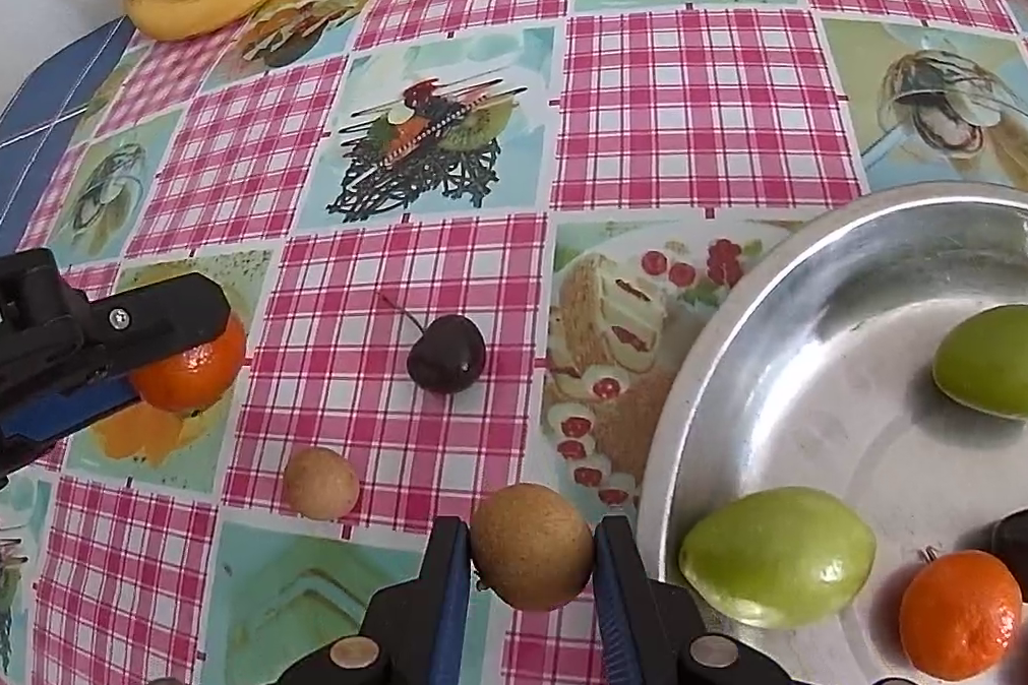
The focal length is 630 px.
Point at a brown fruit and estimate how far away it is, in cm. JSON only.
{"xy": [533, 557], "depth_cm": 11.1}
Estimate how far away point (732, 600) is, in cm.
14.4
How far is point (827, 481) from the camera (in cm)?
17.6
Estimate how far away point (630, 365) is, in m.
0.207
